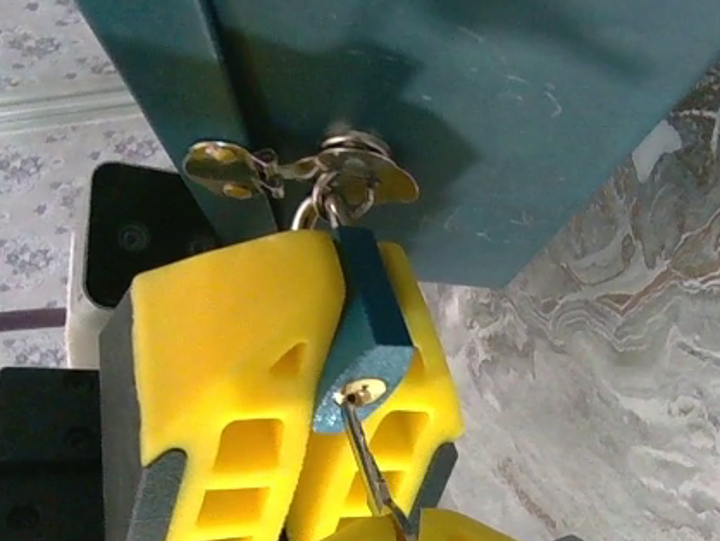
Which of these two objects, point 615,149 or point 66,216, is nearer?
point 615,149

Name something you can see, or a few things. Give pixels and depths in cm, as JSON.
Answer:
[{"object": "key", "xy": [376, 479], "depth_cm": 10.1}, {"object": "small blue padlock", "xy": [362, 324], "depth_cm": 9.9}, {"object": "small metal hasp", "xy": [297, 169], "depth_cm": 11.9}]

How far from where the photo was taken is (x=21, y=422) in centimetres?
14.6

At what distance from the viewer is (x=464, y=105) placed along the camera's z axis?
0.352 ft

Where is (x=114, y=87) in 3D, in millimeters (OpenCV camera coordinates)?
(-288, -215, 815)

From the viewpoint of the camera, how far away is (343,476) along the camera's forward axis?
4.59 inches

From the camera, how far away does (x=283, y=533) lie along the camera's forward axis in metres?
0.127

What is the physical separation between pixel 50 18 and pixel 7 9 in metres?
0.038

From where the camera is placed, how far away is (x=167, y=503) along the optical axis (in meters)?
0.103

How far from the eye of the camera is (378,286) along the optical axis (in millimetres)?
102

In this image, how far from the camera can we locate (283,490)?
0.111m

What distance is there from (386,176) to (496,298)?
208 mm

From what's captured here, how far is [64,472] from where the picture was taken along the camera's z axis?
0.145 m

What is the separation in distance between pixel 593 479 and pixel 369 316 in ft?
0.589

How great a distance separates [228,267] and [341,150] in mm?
26

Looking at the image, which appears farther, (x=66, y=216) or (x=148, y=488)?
(x=66, y=216)

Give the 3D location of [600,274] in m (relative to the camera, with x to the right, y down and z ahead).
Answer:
(0.076, 0.001, 0.209)

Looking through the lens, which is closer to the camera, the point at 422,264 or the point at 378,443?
the point at 378,443
